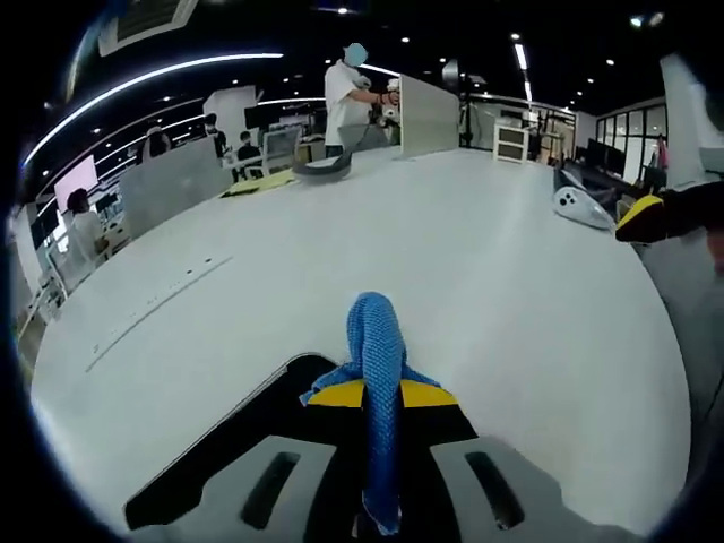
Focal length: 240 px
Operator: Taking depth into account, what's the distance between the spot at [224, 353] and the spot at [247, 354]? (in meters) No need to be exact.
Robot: Looks like 0.02 meters.
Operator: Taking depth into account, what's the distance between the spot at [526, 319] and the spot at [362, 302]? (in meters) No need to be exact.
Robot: Looks like 0.14 meters.
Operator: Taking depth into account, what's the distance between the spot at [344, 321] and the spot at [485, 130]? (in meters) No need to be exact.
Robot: Looks like 6.03 meters.
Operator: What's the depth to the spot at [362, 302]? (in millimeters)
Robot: The spot at [362, 302] sits about 144 millimeters away.
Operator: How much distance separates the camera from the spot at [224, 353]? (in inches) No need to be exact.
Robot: Its depth is about 6 inches.
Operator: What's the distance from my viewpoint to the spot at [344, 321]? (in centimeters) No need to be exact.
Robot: That's 18 centimeters.
